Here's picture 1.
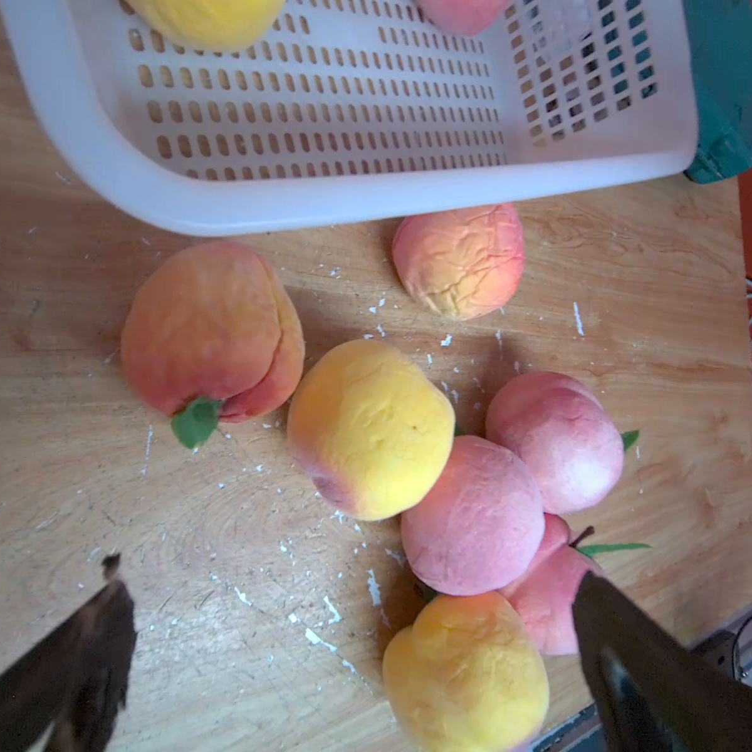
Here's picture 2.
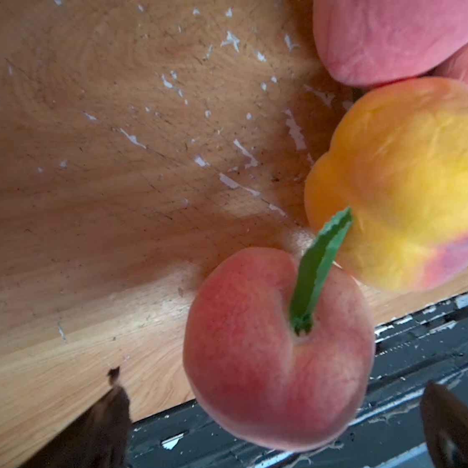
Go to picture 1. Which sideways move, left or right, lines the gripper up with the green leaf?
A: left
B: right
A: left
